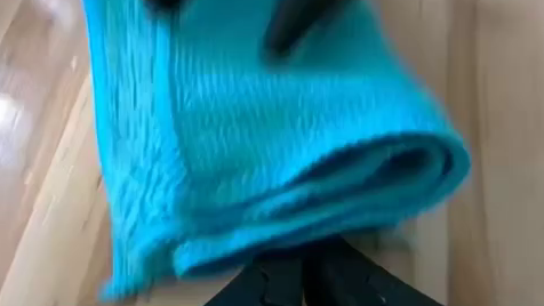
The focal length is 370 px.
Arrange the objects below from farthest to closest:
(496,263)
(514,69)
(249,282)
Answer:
(514,69)
(496,263)
(249,282)

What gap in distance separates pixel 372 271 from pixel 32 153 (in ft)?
0.40

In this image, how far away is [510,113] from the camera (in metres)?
0.12

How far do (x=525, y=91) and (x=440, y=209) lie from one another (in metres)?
0.05

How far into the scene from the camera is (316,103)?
0.11 meters

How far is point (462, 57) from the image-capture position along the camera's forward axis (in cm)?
12.6

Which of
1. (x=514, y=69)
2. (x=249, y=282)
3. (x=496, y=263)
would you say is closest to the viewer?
(x=249, y=282)

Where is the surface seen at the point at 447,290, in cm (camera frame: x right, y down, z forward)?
(4.8, 3.8, 9.8)

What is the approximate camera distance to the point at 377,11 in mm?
135

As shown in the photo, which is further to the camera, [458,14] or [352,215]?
[458,14]

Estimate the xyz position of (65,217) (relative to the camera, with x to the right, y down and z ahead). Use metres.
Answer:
(-0.067, 0.021, 0.118)

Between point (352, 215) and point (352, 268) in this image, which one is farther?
point (352, 215)

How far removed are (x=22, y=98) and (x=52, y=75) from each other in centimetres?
1.4

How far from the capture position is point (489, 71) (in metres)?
0.12

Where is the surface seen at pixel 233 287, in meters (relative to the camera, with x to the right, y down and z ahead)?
(-0.007, 0.023, 0.063)

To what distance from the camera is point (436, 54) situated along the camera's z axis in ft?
0.42

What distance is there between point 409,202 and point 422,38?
0.201 feet

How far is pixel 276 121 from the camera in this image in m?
0.12

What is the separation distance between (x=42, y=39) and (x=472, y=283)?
0.17 m

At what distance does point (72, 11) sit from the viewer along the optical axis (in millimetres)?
153

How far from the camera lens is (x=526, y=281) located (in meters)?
0.10

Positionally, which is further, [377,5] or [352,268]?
[377,5]
